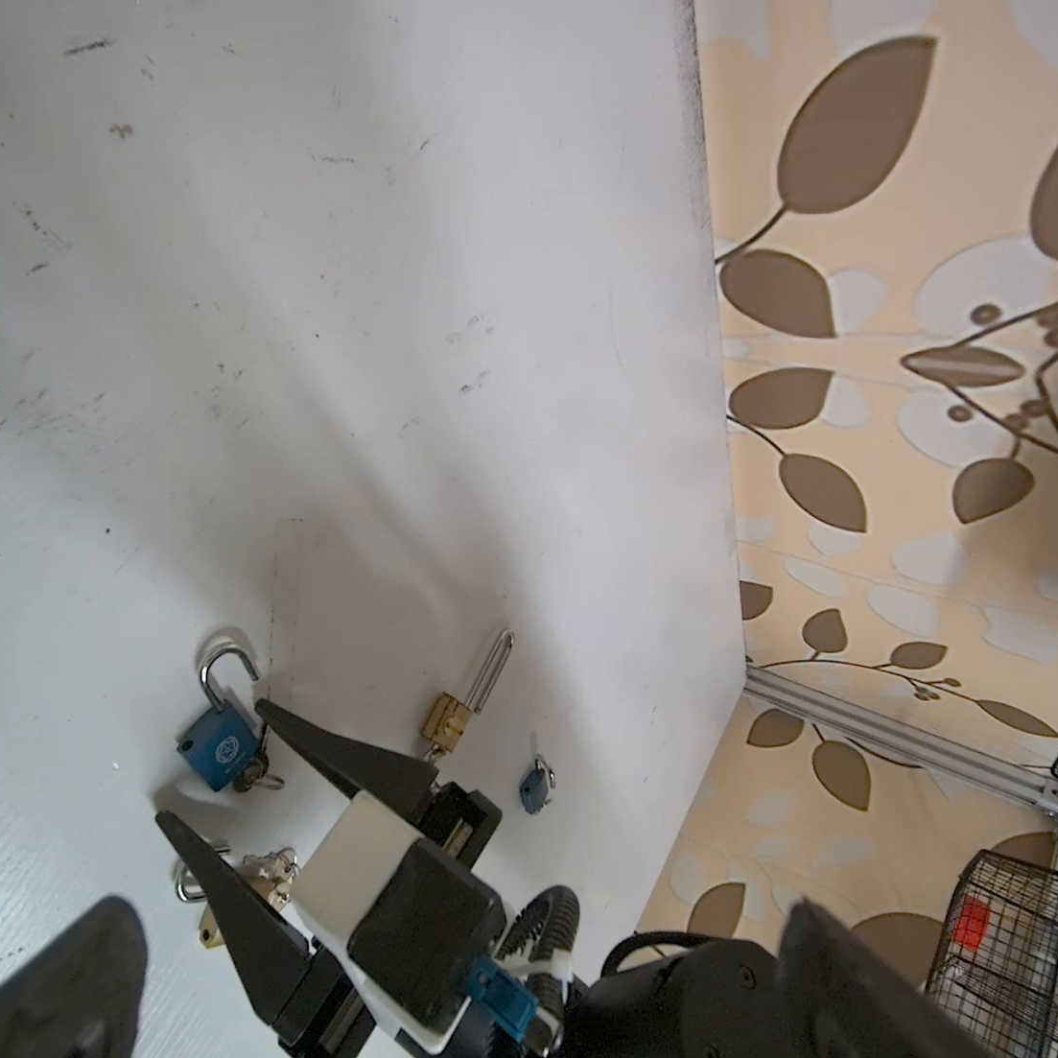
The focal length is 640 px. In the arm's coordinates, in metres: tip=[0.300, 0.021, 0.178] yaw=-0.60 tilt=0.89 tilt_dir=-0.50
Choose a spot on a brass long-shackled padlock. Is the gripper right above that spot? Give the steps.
Brass long-shackled padlock: at (445, 723)
Where the gripper would land: (14, 614)
Error right in the picture: about 0.182 m
Error up in the picture: about -0.128 m
Picture right, in the arm's axes = (cos(yaw), sin(yaw)) = (cos(-0.60), sin(-0.60)) = (0.825, -0.565)
Picture up, in the arm's axes = (-sin(yaw), cos(yaw)) = (0.565, 0.825)
Move = error right * picture right + error up * picture up = 0.182 * (0.825, -0.565) + (-0.128) * (0.565, 0.825) = (0.078, -0.208) m
New position = tip + move = (0.300, 0.021) + (0.078, -0.208) = (0.378, -0.187) m
Length of the move = sqrt(0.078^2 + (-0.208)^2) = 0.222 m
Lined up (within 0.02 m)? 0.222 >= 0.02, so no
